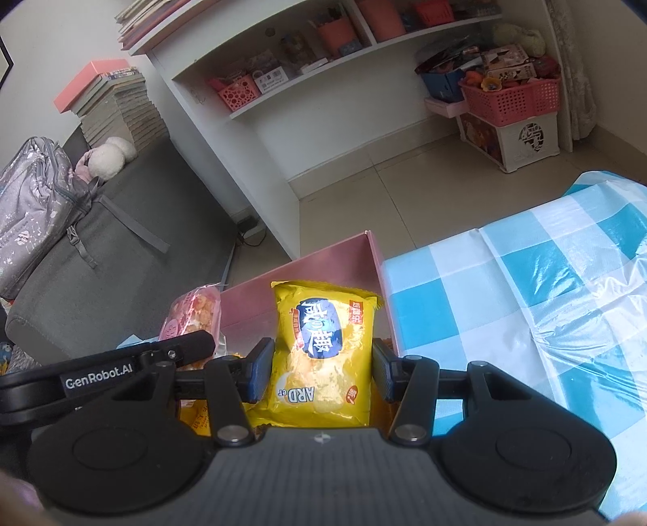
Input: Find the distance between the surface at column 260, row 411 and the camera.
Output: about 4.5 in
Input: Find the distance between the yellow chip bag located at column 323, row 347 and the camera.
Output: about 5.0 in
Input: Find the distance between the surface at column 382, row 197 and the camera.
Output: about 37.1 in
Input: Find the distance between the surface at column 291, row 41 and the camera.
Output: about 28.4 in
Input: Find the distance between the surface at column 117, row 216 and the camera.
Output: about 22.8 in
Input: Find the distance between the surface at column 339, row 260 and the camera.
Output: about 10.3 in
